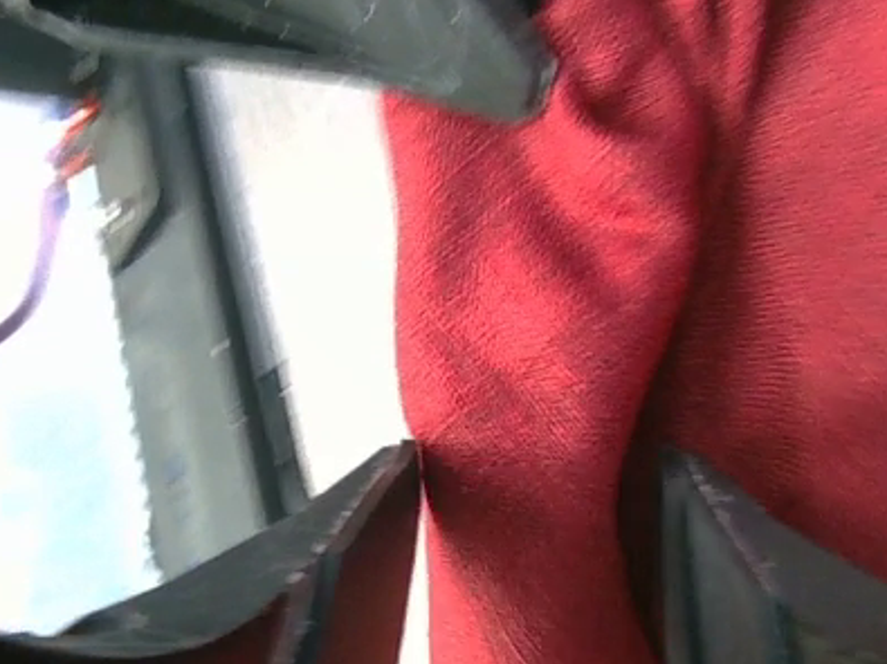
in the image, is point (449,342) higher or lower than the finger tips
Higher.
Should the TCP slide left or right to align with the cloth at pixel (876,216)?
Right.
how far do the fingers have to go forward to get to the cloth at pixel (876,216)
1.3 centimetres.
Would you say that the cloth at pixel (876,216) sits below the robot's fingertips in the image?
No.
